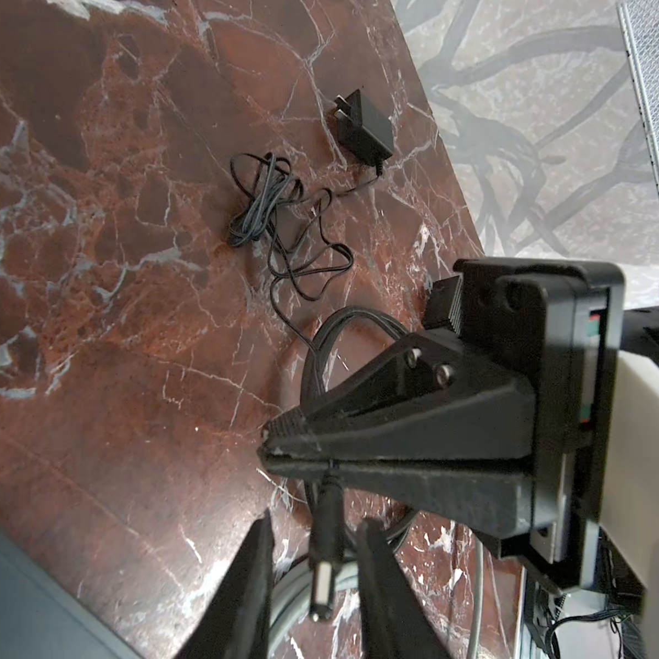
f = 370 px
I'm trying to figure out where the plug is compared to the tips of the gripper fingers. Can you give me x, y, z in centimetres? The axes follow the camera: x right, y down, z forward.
(0.3, 0.0, -0.7)
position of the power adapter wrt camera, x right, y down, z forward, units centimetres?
(3.9, -15.2, 29.9)
